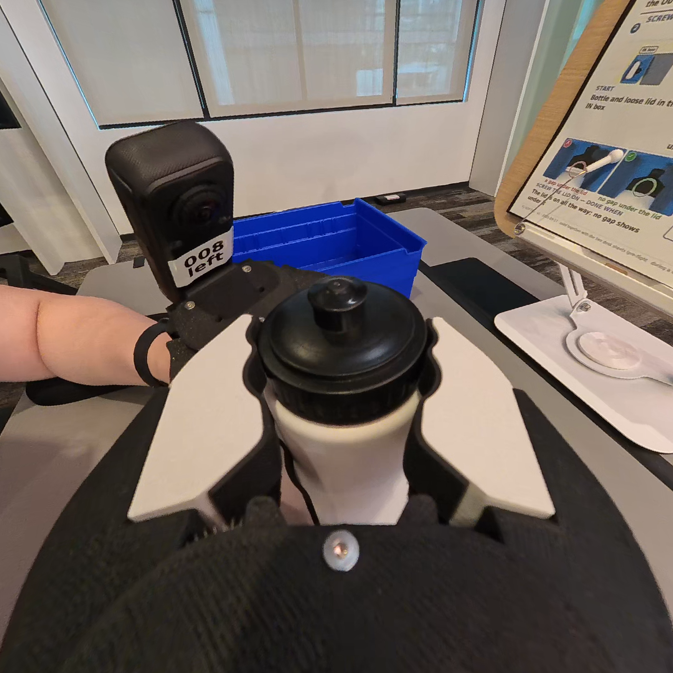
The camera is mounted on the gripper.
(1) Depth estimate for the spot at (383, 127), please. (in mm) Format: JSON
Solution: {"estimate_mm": 2698}
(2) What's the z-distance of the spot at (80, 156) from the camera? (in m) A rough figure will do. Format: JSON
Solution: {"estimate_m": 2.20}
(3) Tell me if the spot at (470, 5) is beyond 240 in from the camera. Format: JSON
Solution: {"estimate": false}
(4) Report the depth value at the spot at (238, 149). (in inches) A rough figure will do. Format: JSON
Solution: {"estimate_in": 97}
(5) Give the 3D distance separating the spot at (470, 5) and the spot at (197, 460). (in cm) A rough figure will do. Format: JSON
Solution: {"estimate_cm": 374}
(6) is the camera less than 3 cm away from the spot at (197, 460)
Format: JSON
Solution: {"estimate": false}
